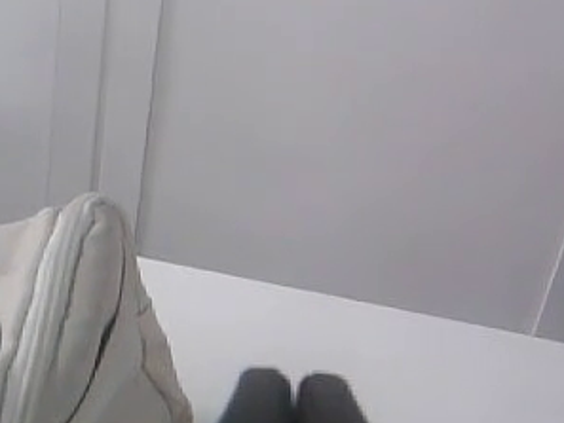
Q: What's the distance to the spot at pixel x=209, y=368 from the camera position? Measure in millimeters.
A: about 674 millimeters
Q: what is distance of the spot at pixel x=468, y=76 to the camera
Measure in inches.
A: about 41.4 inches
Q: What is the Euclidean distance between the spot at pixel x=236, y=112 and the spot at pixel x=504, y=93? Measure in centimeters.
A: about 31.2 centimeters
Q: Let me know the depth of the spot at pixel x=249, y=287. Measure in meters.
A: about 0.777 meters
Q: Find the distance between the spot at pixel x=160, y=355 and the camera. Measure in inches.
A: about 19.5 inches
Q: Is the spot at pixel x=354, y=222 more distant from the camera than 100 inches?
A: no
